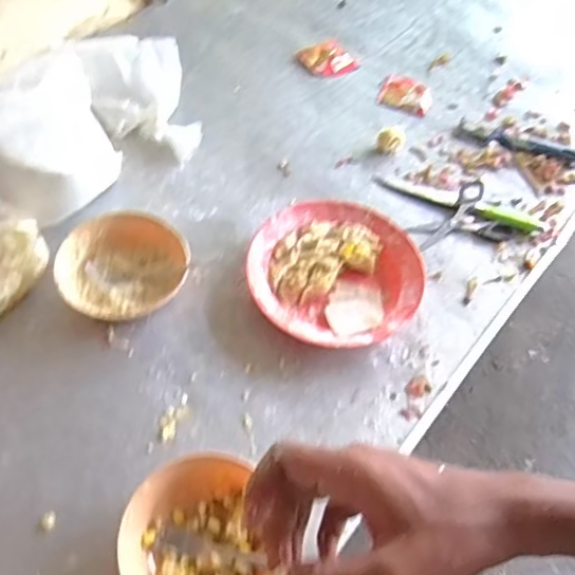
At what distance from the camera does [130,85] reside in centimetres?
87.5

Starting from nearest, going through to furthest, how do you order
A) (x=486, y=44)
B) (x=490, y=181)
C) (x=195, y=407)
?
(x=195, y=407) → (x=490, y=181) → (x=486, y=44)

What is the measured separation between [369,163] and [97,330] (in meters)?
0.449

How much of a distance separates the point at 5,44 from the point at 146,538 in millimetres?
735

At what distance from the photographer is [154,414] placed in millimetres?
625

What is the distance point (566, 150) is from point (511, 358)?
0.746 metres

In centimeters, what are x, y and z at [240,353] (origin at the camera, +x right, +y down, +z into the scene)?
(-5.3, 7.4, 67.2)

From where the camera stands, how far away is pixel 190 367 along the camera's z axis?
2.161ft

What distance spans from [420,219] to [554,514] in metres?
0.558

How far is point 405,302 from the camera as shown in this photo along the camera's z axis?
2.302ft

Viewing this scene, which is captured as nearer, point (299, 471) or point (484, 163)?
point (299, 471)

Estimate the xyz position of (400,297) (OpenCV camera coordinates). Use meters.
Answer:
(0.134, 0.012, 0.711)

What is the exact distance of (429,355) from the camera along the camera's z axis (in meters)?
0.698

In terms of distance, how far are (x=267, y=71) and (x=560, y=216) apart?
0.495m

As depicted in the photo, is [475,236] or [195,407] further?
[475,236]

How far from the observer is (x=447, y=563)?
0.283 m

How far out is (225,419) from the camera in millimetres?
633

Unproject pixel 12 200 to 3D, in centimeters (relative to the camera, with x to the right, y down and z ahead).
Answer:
(-31.9, -10.1, 69.3)

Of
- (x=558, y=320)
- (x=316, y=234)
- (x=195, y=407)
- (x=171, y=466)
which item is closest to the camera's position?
(x=171, y=466)

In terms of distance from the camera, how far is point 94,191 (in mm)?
763

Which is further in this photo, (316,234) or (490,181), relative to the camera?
(490,181)

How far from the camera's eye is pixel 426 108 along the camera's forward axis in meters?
0.937

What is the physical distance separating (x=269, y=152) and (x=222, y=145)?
6.6cm
